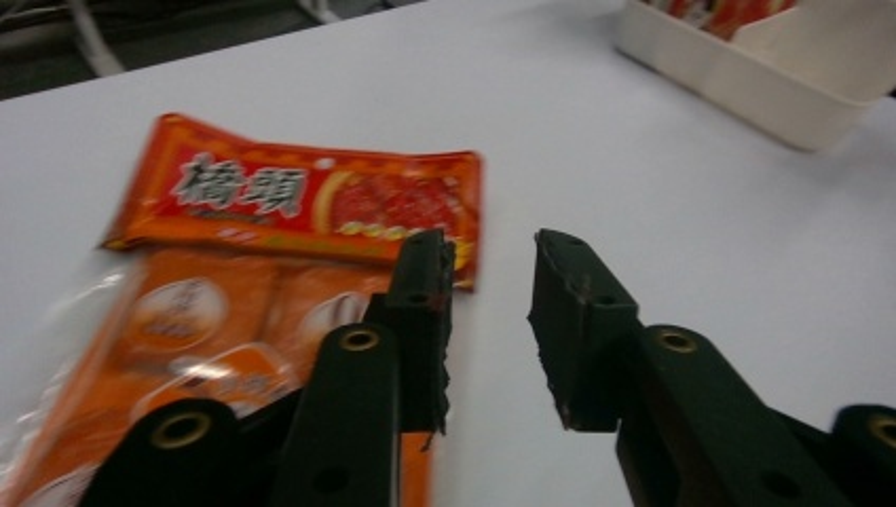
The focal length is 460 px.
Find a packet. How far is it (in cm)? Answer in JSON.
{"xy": [229, 193], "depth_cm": 25.1}
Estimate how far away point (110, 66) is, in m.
1.341
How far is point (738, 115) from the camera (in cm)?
40.0
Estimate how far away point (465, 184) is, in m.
0.261
